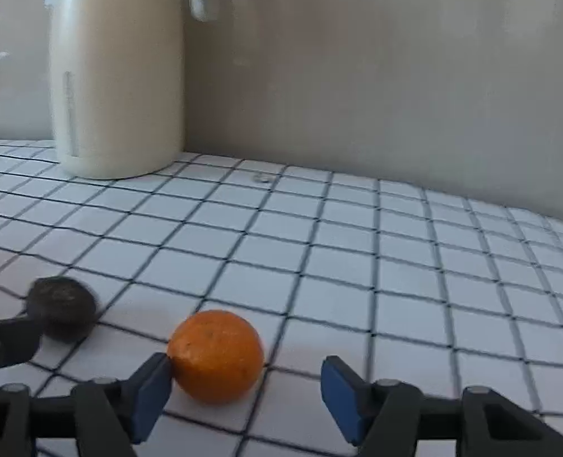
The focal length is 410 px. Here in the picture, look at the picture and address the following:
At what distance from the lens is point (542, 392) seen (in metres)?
0.178

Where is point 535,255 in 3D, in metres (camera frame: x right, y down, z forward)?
(0.220, 0.018, 0.313)

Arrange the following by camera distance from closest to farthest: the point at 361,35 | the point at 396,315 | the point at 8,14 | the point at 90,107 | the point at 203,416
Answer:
the point at 203,416 → the point at 396,315 → the point at 90,107 → the point at 361,35 → the point at 8,14

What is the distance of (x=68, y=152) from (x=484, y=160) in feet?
1.356

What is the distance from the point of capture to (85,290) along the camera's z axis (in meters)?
0.190

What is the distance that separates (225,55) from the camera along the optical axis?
1.343ft

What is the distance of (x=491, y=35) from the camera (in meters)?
0.344

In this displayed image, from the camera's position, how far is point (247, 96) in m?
0.425

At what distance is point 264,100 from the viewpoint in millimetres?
424

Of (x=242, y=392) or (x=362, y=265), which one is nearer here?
(x=242, y=392)

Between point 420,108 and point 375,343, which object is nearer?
point 375,343

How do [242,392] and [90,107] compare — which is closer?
[242,392]

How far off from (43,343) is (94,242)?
101mm

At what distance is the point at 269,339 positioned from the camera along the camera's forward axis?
20.4 centimetres

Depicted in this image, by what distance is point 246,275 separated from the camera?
0.824 feet

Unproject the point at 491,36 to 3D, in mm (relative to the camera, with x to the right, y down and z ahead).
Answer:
(209, -193, 344)

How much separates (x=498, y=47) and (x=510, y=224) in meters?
0.175

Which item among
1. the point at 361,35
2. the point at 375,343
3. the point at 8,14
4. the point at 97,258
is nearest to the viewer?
the point at 375,343

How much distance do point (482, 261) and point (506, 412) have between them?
0.242m

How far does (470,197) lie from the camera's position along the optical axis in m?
0.421

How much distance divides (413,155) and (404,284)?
203mm

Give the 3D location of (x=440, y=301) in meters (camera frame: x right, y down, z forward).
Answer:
(0.099, 0.044, 0.245)

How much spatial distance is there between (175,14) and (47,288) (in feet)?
0.899
